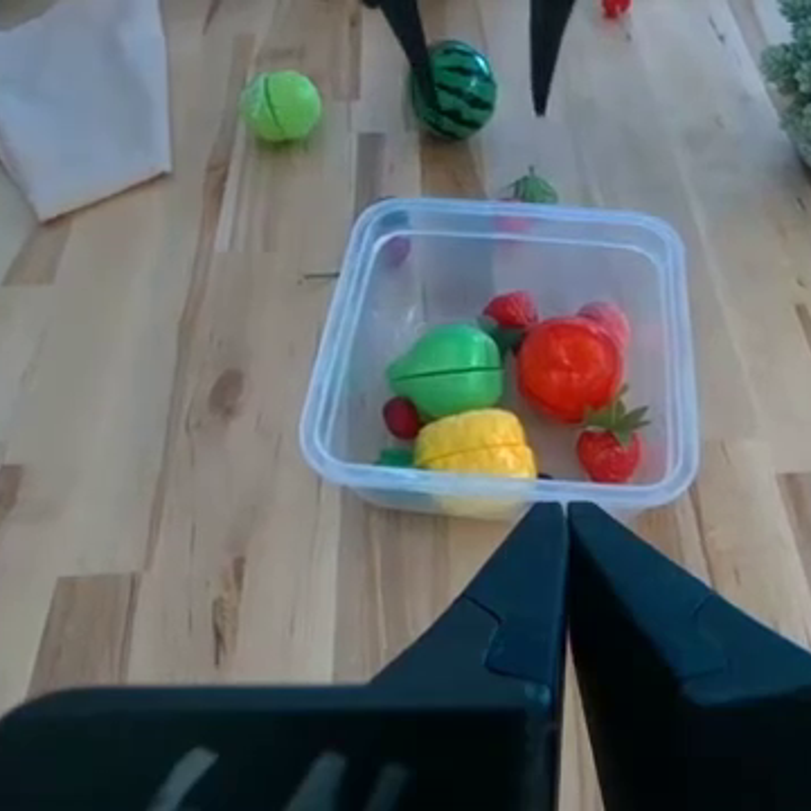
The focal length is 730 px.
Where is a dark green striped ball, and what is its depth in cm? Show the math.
Pixel: (467, 86)
Edges: (424, 127), (482, 56)
Span in the image = √((482 - 424)² + (127 - 56)²) = 92 px
Actual span ≈ 6.0 cm
Distance = focal length × actual span / span in the image = 730 × 6.0 / 92 = 47.6 cm
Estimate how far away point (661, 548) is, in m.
0.352
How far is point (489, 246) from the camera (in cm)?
40.3
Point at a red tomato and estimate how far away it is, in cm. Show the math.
Pixel: (571, 361)
Edges: (520, 347), (617, 388)
Span in the image = √((617 - 520)² + (388 - 347)²) = 105 px
Actual span ≈ 5.3 cm
Distance = focal length × actual span / span in the image = 730 × 5.3 / 105 = 36.8 cm
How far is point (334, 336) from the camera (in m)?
0.344
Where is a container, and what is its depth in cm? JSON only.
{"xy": [440, 251], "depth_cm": 40.3}
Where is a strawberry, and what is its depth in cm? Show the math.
Pixel: (611, 447)
Edges: (585, 429), (640, 454)
Span in the image = √((640 - 585)² + (454 - 429)²) = 60 px
Actual span ≈ 3.0 cm
Distance = focal length × actual span / span in the image = 730 × 3.0 / 60 = 36.5 cm
